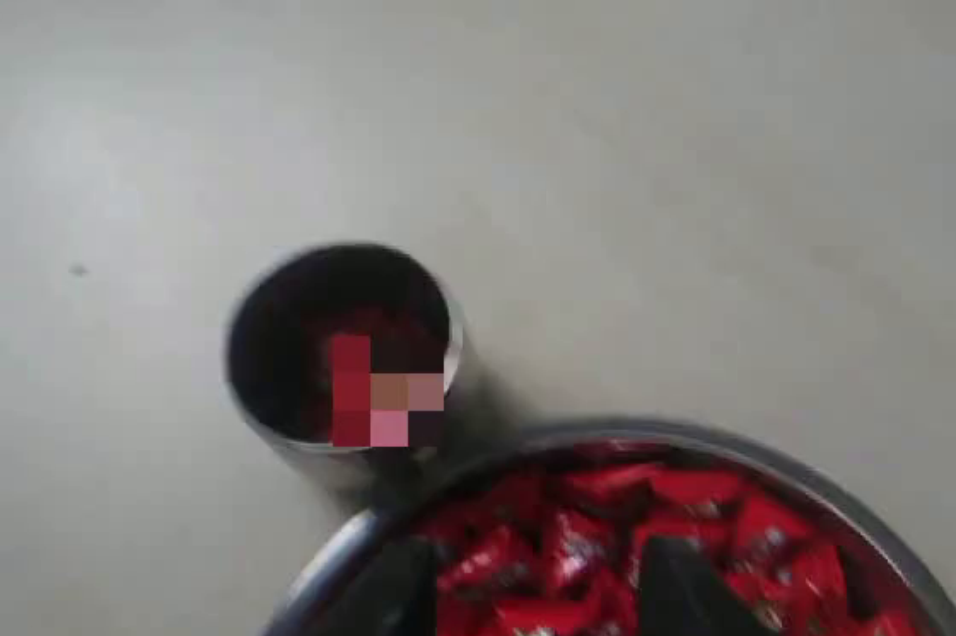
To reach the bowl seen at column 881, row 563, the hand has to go right.
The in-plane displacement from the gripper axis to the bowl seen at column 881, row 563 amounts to 11.0 cm right and 7.9 cm down.
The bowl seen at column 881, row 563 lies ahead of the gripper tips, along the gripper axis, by 12.9 cm.
